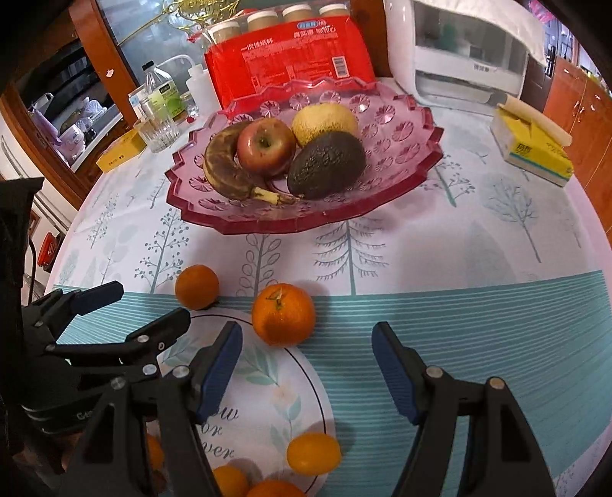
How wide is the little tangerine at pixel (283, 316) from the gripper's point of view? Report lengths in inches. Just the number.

1.7

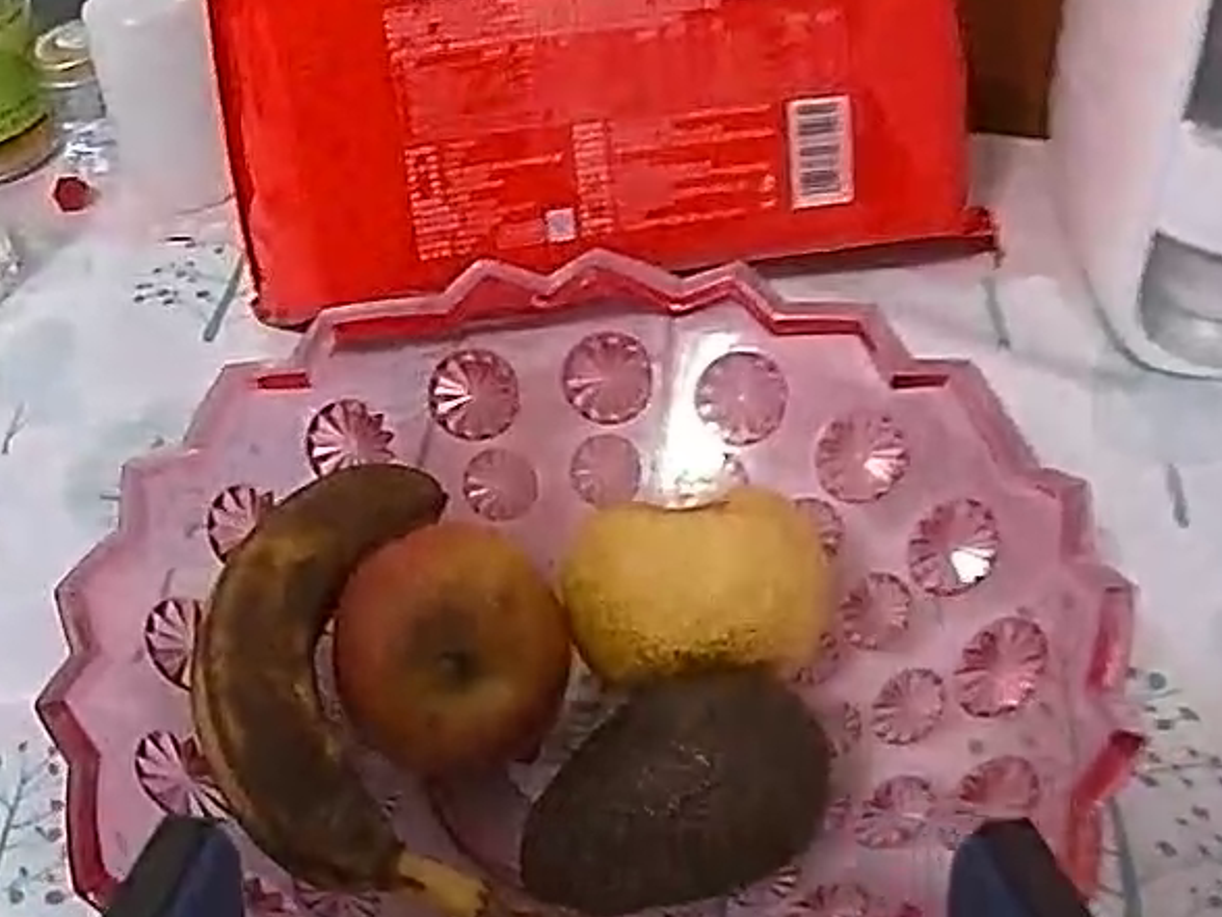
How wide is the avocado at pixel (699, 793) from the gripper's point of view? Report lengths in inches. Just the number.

2.2

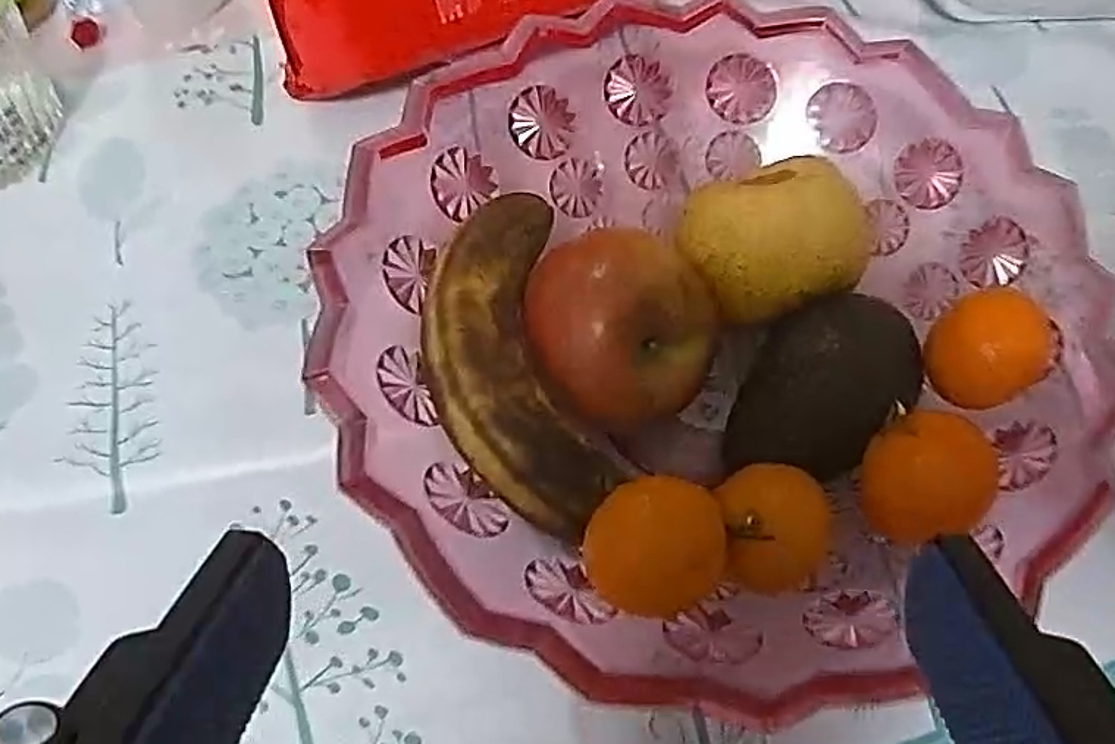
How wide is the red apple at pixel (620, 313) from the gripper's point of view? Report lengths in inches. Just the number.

2.3

